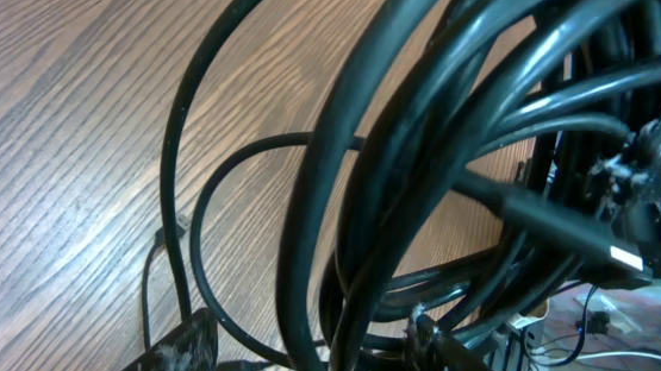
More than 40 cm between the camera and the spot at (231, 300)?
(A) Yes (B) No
(B) No
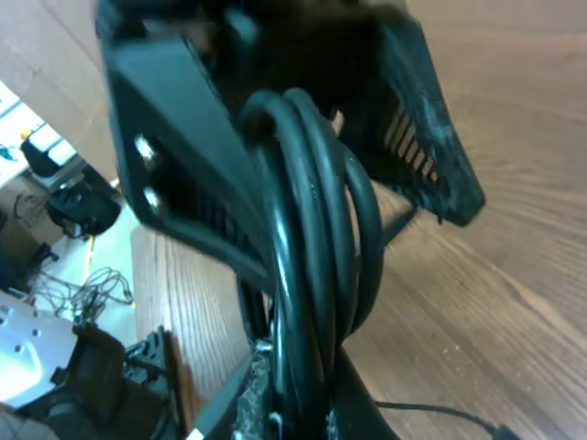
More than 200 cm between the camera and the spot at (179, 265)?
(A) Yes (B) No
(B) No
